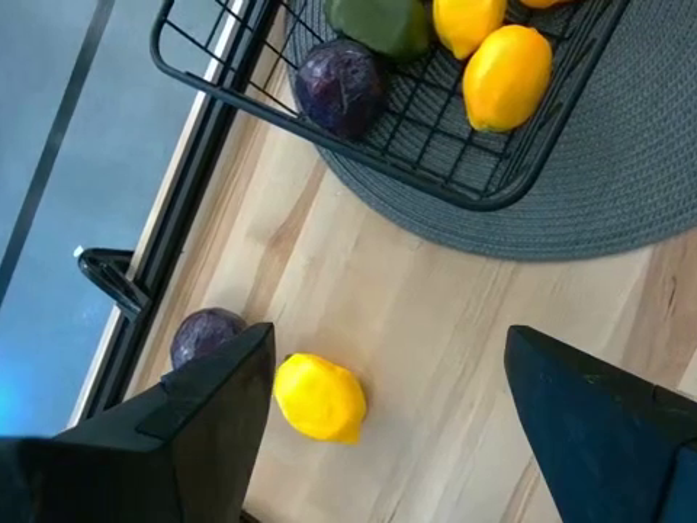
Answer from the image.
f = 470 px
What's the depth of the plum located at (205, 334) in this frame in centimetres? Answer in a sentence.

From where the picture was taken, the plum located at (205, 334) is about 32.8 cm away.

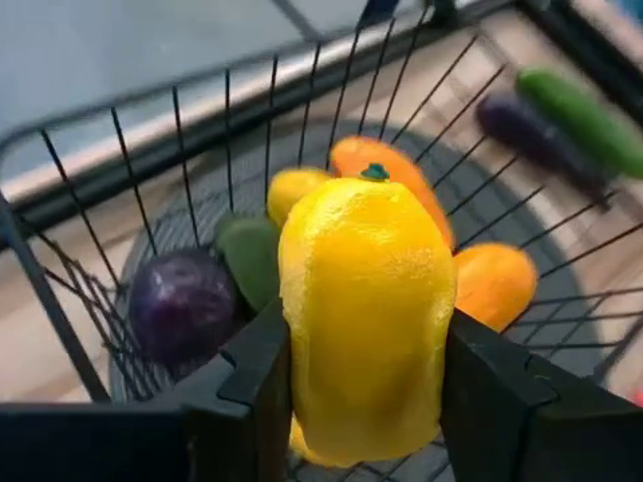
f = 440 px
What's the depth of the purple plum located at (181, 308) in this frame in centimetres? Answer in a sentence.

From where the picture was taken, the purple plum located at (181, 308) is about 22.7 cm away.

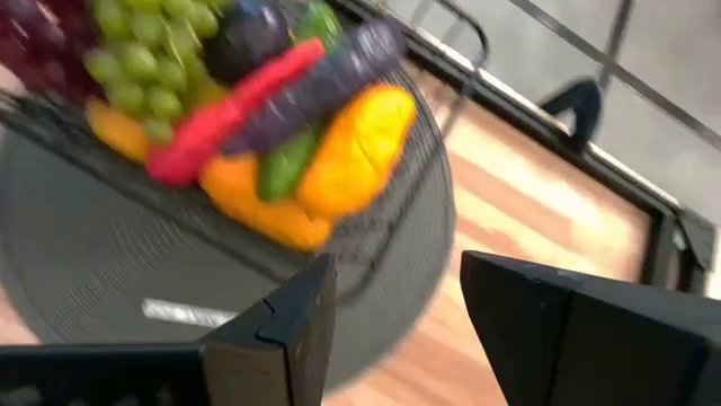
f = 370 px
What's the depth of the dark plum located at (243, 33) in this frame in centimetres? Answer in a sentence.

From where the picture was taken, the dark plum located at (243, 33) is about 23.0 cm away.

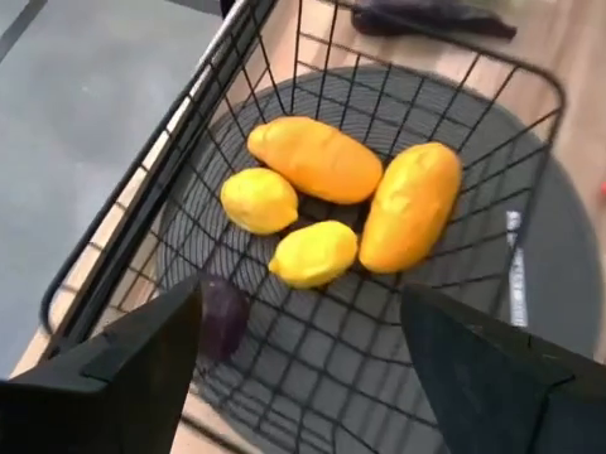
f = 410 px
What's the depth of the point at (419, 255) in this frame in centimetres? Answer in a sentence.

From where the picture was taken, the point at (419, 255) is about 31.5 cm away.

